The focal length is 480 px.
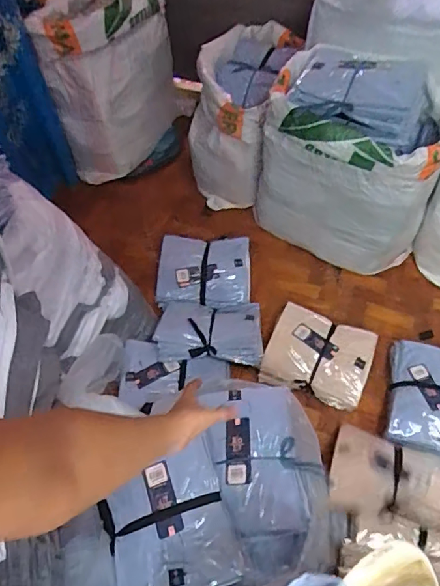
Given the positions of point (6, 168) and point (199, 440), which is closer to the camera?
point (199, 440)

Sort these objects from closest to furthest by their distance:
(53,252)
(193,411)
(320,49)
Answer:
(193,411) < (53,252) < (320,49)

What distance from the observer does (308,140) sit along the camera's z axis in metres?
1.075

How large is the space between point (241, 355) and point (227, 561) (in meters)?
0.492

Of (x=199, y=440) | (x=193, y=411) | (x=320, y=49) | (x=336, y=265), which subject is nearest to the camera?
(x=193, y=411)

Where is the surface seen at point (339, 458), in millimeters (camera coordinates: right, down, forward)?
(261, 359, 1050)

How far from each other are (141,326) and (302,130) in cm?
65.3

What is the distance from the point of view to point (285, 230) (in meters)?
1.457

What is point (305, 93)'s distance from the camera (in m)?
1.058

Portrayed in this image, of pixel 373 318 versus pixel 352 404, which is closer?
pixel 352 404

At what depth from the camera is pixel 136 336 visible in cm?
132.3

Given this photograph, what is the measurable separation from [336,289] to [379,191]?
351mm

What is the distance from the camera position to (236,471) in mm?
889

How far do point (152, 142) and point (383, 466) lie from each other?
133.5 cm

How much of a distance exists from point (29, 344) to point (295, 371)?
68.7cm

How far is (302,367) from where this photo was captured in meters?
1.210

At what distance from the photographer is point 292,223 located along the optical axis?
4.623 feet

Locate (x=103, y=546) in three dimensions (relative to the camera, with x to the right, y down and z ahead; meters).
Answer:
(-0.204, 0.444, 0.853)

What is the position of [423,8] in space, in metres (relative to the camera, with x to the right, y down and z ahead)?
(0.441, -0.616, 1.013)

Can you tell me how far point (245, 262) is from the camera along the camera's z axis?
1358 mm

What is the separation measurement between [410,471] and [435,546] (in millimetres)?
141

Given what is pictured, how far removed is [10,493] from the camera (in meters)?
0.267

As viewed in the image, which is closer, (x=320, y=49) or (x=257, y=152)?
(x=320, y=49)
